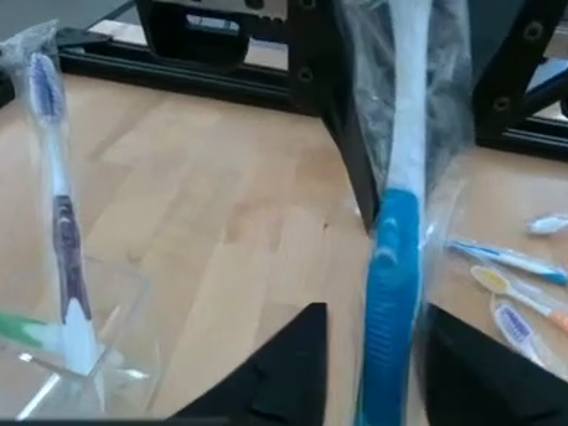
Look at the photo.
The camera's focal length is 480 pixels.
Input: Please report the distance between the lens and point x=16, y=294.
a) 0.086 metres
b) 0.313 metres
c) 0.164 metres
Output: b)
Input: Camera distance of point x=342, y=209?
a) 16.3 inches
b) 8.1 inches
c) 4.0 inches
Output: a)
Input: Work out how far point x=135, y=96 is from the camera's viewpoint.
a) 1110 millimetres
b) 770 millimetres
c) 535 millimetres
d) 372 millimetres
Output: c)
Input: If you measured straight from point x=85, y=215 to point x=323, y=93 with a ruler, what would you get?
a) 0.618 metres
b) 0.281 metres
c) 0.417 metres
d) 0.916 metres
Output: b)
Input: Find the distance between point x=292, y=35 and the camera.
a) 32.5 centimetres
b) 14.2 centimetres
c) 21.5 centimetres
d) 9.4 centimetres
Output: b)
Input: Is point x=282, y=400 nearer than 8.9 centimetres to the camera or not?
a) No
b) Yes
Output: b)
